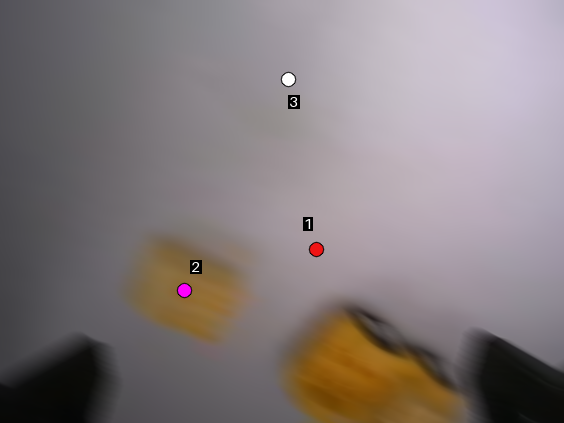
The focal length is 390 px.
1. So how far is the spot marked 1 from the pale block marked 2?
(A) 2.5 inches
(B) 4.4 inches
(A)
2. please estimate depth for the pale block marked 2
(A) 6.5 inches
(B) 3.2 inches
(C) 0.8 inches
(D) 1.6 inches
(A)
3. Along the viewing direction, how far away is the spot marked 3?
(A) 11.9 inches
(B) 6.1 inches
(B)
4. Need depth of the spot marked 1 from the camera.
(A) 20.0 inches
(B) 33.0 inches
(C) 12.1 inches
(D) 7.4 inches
(D)
